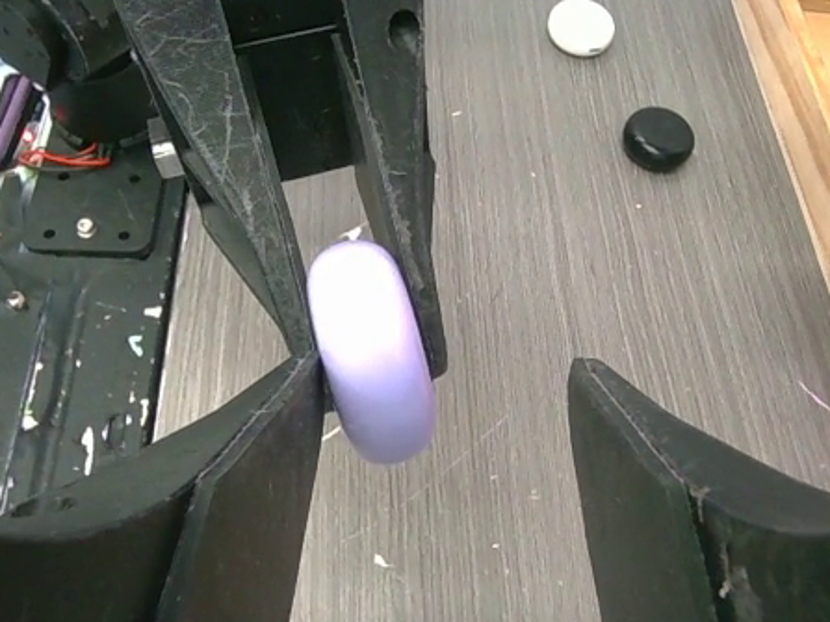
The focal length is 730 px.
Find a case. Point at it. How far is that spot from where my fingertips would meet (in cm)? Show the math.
Where the fingertips would meet: pixel (445, 372), depth: about 14.9 cm
Case: pixel (370, 351), depth: about 14.4 cm
Ahead = object depth - fingertip depth = 14.4 - 14.9 = -0.5 cm
Right of the fingertips: about -1.5 cm
Down from the fingertips: about -0.5 cm
Straight-line distance = sqrt(ahead^2 + right^2 + down^2) = sqrt((-0.5)^2 + (-1.5)^2 + (-0.5)^2) = 1.7 cm
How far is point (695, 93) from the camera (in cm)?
53.9
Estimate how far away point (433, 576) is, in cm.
35.2
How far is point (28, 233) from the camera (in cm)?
40.4
